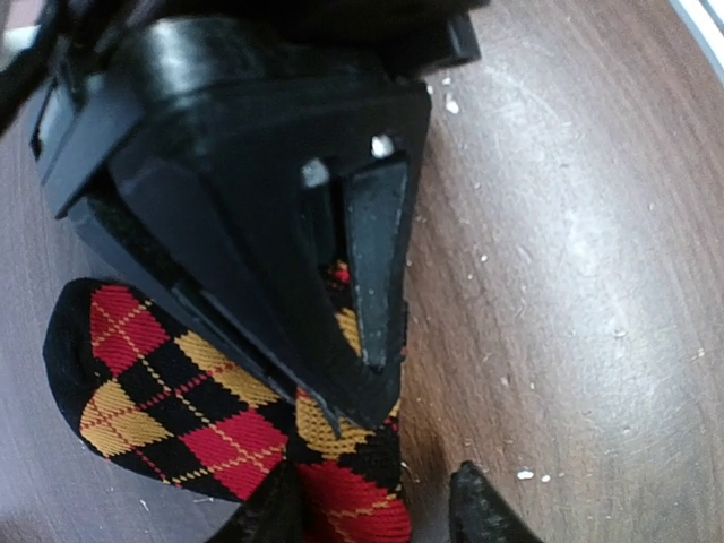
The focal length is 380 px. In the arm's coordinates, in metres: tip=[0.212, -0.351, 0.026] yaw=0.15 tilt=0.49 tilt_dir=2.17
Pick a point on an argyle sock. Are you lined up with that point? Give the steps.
Argyle sock: at (154, 401)
Where the gripper would land: (375, 480)
Offset right in the image ≈ -0.086 m
Offset up in the image ≈ 0.009 m
Image right, in the arm's axes = (cos(yaw), sin(yaw)) = (cos(0.15), sin(0.15)) = (0.989, 0.149)
Image up, in the arm's axes = (-sin(yaw), cos(yaw)) = (-0.149, 0.989)
Move = offset right × image right + offset up × image up = -0.086 × (0.989, 0.149) + 0.009 × (-0.149, 0.989) = (-0.086, -0.004) m
Goal = tip + move = (0.212, -0.351) + (-0.086, -0.004) = (0.126, -0.355) m
Distance to move = √((-0.086)² + (-0.004)²) = 0.086 m
Lined up (within 0.02 m)? 0.086 ≥ 0.02, so no
